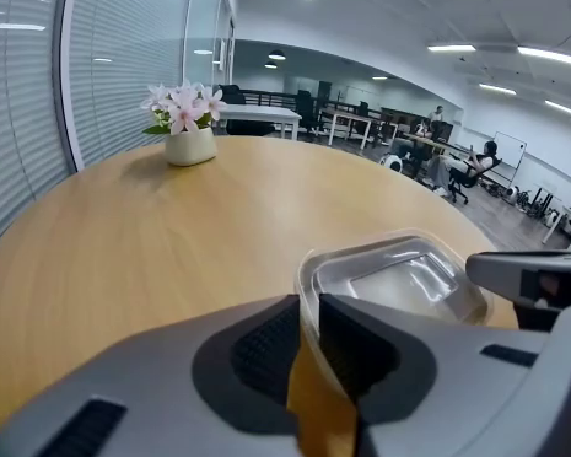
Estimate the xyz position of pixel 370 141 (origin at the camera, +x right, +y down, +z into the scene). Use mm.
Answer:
(2313, -2373, 4423)

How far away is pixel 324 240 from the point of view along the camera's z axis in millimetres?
247

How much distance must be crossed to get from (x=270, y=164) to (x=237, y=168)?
0.091 m

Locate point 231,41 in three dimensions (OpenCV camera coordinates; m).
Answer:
(-1.176, -3.561, 2.524)

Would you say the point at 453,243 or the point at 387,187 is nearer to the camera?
the point at 453,243

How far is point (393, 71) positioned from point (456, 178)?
3.279m

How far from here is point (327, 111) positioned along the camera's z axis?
356.9 cm

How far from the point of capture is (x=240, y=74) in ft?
11.394

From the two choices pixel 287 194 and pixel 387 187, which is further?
pixel 387 187

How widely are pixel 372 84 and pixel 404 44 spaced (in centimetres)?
134.3

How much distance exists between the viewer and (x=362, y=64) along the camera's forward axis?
3.101 m

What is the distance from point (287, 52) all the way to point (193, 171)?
4.854m

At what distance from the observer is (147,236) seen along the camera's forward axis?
0.729 feet

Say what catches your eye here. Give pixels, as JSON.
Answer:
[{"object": "tray", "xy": [399, 275]}]

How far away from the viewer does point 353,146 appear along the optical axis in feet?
12.911

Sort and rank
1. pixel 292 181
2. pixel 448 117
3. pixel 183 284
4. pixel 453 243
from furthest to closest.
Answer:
1. pixel 448 117
2. pixel 292 181
3. pixel 453 243
4. pixel 183 284

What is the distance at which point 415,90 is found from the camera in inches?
146.85

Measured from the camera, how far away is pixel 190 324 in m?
0.075
